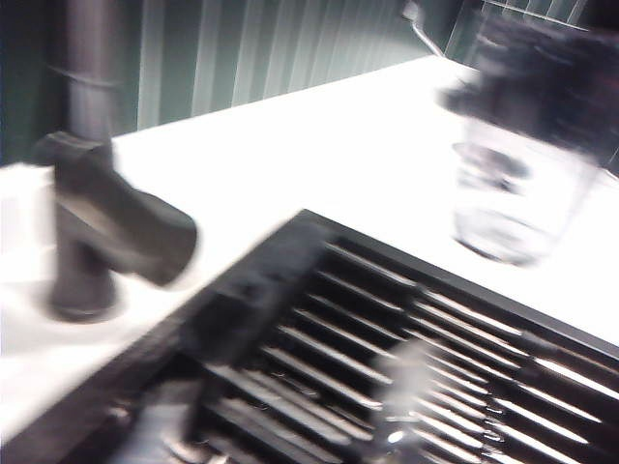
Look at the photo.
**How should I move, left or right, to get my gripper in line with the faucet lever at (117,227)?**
left

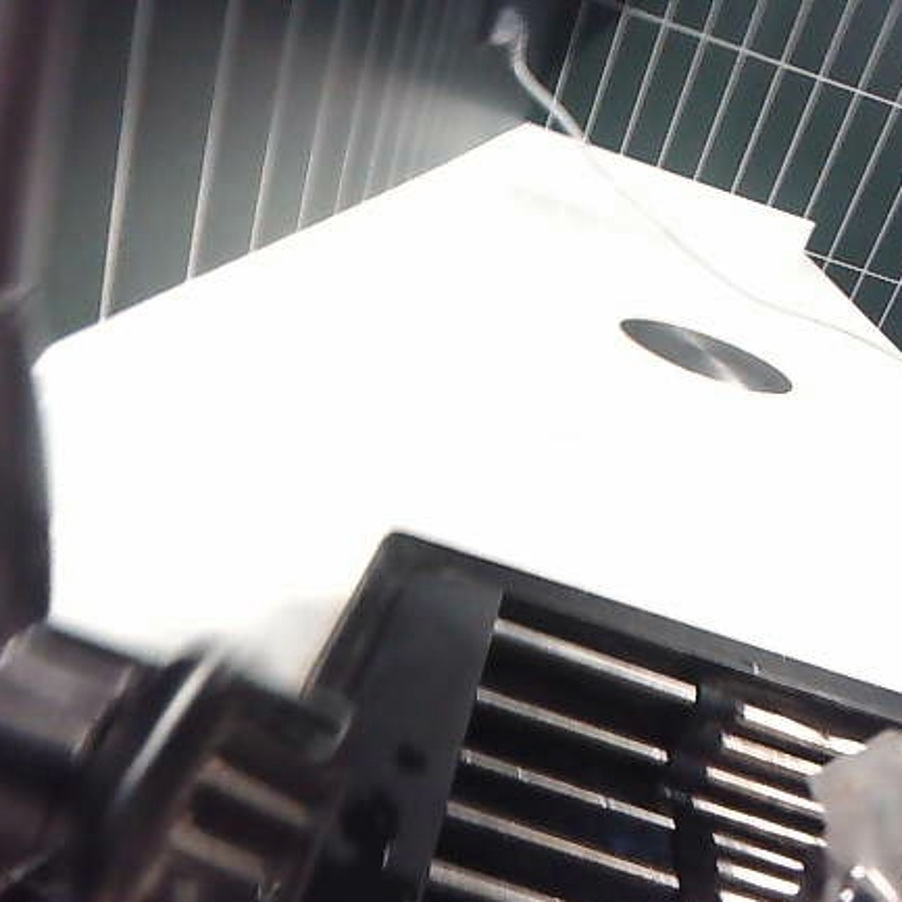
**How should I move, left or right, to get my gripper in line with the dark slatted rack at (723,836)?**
right

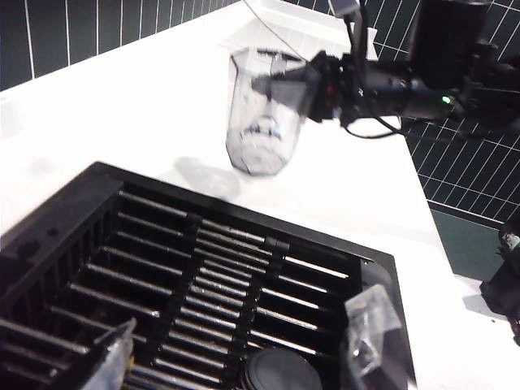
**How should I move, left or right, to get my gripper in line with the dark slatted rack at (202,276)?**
left

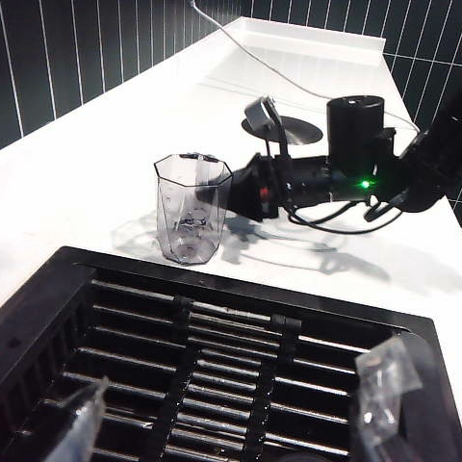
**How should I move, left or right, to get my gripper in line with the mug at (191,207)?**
left

